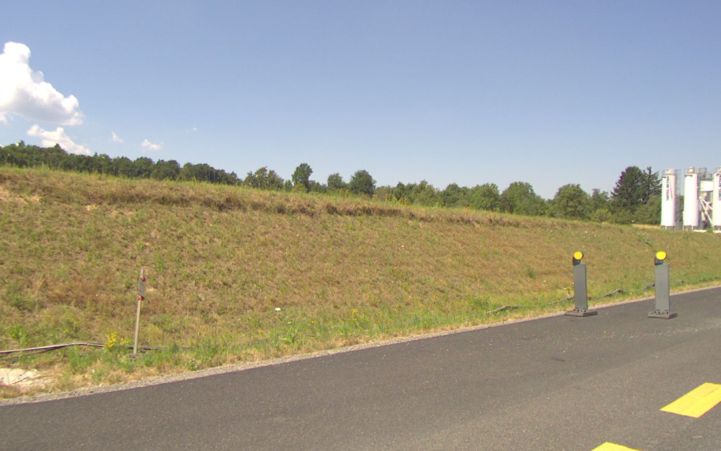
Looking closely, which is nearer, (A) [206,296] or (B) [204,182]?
(A) [206,296]

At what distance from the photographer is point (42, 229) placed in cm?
1054

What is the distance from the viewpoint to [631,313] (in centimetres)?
1358

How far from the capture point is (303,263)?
46.5ft

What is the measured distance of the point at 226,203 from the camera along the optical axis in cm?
1516

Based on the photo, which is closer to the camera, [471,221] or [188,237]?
[188,237]

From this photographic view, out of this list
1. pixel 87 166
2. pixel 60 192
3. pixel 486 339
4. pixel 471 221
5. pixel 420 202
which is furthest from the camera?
pixel 420 202

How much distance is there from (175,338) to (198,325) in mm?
736

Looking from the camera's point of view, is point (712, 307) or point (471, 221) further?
point (471, 221)

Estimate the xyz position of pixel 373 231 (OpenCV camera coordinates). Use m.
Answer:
(0.40, 0.18, 18.42)

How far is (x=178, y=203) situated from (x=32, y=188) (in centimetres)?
350

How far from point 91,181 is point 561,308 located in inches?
497

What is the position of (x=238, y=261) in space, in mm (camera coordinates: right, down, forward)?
(-2890, 816, 12804)

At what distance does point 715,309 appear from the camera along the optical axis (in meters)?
14.6

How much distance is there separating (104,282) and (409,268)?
30.4 feet

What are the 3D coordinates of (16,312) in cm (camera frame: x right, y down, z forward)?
(-559, 136, 829)

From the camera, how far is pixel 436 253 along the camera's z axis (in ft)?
63.3

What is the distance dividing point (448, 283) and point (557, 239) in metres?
12.8

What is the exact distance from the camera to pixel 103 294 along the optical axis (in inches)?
380

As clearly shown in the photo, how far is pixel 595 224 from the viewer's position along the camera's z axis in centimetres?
3426

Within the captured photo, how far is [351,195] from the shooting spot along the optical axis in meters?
20.4

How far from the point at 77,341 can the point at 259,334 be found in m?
3.31

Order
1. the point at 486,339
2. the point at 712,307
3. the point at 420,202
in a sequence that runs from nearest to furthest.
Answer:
the point at 486,339
the point at 712,307
the point at 420,202
